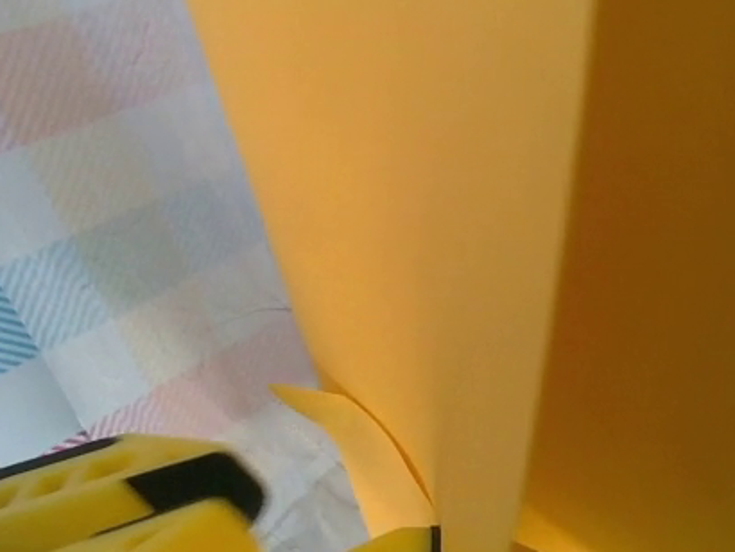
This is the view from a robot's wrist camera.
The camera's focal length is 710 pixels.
What distance separates the surface at 273,463 from the camera? Report lengths in mm. Use a full sentence.
Answer:
The surface at 273,463 is at a depth of 199 mm.
how far apart the surface at 558,237 and the surface at 171,79
Report lengths in mm. Use a full sentence.
Answer:
distance from the surface at 558,237 to the surface at 171,79 is roughly 86 mm
Which is further into the scene, the surface at 164,6 or the surface at 407,151? Use a full sentence.
Answer:
Depth comparison of the surface at 164,6 and the surface at 407,151: the farther is the surface at 164,6.
What depth does the camera see the surface at 570,258 at? Report lengths in mm. Use a full sentence.
Answer:
The z-distance from the camera to the surface at 570,258 is 68 mm.
Quick one: depth of the surface at 558,237? Report lengths in mm. Use a full sentence.
Answer:
The estimated depth of the surface at 558,237 from the camera is 68 mm.
Check: the surface at 171,79 nearer than 50 mm to camera? Reply YES or NO.
Answer:
NO
So how far away from us is the surface at 355,352 in this picture? Report lengths in mm. Use a full sentence.
Answer:
Relative to the camera, the surface at 355,352 sits at a depth of 118 mm.
